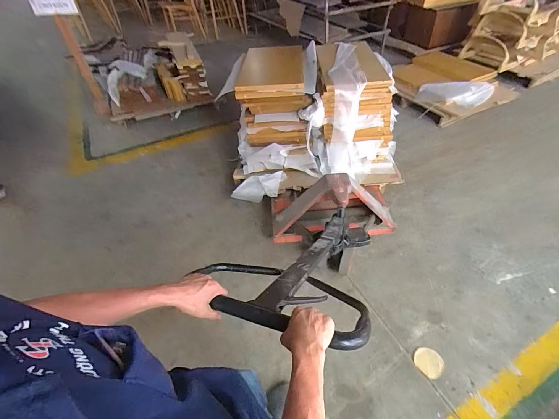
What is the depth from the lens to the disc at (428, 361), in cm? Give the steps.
Edge pixels: (415, 348), (442, 375)
Physical size across the view ~ 15.4 cm
Apparent size = sqrt((442 - 415)**2 + (375 - 348)**2) = 38 px
Focal length ~ 300 px
Depth = focal length * physical size / apparent size = 300 * 15.4 / 38 = 121.6 cm
